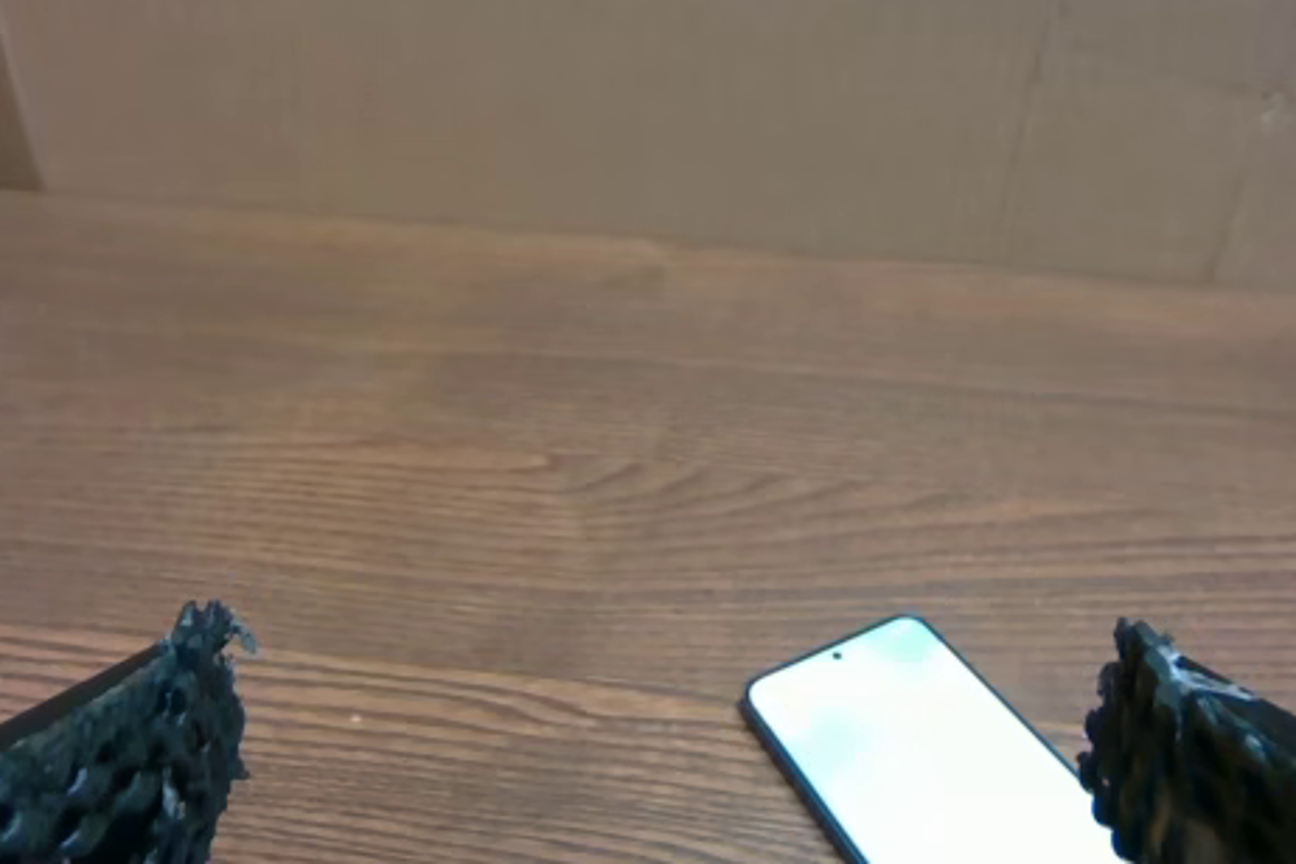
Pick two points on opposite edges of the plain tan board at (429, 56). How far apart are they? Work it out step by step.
True size ≈ 65.8 cm
Edges: (15, 56), (1033, 56)
Size in pixels = 1033 - 15 = 1018 px
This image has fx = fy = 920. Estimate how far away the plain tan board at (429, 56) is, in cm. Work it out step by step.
Depth = focal length * true size / size in pixels = 920 * 65.8 / 1018 = 59.5 cm
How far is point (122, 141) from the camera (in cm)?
62.3
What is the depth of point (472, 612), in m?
0.325
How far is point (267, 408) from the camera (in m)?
0.428
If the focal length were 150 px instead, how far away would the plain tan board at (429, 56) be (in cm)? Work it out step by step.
Depth = focal length * true size / size in pixels = 150 * 65.8 / 1018 = 9.7 cm
